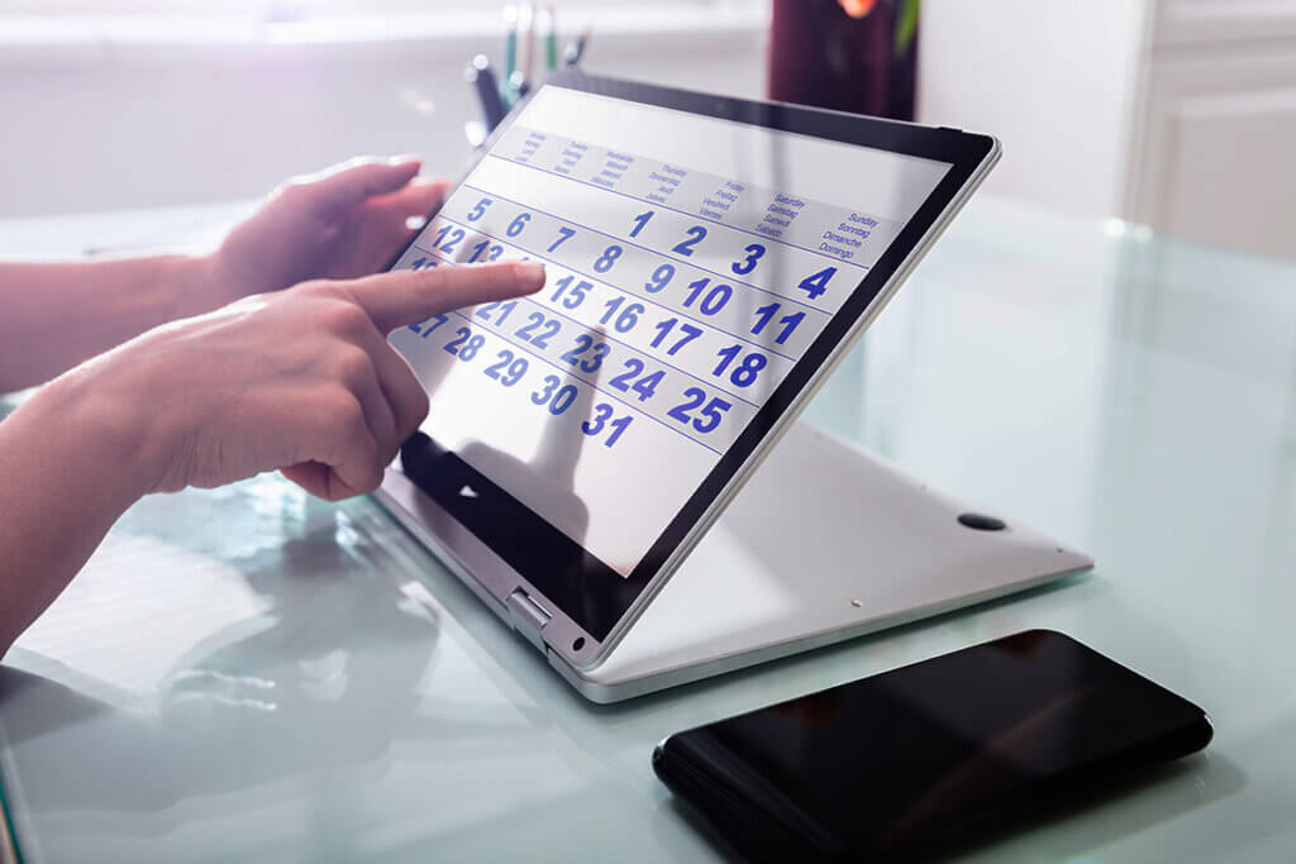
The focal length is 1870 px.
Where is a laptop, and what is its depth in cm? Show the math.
Pixel: (684, 386)
Endpoints: (652, 86), (714, 671)
Apparent size = sqrt((714 - 652)^2 + (671 - 86)^2) = 588 px
Real size: about 22.0 cm
Distance = focal length * real size / apparent size = 1870 * 22.0 / 588 = 70.0 cm
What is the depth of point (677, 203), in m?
0.735
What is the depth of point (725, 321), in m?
0.676
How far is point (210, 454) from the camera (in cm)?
70.9
